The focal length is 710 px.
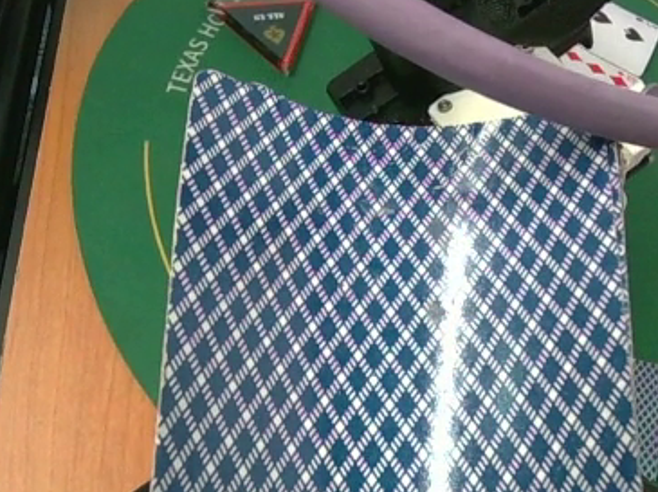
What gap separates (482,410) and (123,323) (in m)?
0.286

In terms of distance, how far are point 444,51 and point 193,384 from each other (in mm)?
47

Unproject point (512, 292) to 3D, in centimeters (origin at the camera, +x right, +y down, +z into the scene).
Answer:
(2.2, 0.5, 8.1)

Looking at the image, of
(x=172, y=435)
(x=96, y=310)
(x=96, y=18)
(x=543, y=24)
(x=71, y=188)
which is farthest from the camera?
(x=96, y=18)

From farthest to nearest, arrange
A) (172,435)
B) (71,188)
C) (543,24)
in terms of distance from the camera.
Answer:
(71,188)
(543,24)
(172,435)

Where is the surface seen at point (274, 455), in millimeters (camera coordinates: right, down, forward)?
(-6, 22, 76)

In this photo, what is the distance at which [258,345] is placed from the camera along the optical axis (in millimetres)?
80

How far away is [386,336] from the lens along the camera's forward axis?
8.0cm

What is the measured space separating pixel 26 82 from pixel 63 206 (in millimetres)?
88

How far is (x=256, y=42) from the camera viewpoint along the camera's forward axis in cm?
42.9

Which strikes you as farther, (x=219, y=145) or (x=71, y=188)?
(x=71, y=188)

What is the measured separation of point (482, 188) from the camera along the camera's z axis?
0.086 metres

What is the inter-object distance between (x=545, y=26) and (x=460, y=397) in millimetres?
176

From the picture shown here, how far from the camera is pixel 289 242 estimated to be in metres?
0.085

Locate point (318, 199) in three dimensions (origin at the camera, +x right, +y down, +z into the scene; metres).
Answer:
(-0.001, -0.006, 0.087)

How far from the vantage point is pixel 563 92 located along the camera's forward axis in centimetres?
8.2

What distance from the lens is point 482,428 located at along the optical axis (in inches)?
2.98

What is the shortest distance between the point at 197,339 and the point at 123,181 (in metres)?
0.312

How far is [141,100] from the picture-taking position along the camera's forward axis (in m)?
0.402

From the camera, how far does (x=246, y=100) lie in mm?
92

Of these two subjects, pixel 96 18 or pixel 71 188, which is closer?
pixel 71 188

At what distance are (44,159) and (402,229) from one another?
33.3cm

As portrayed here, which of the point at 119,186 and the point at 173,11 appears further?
the point at 173,11
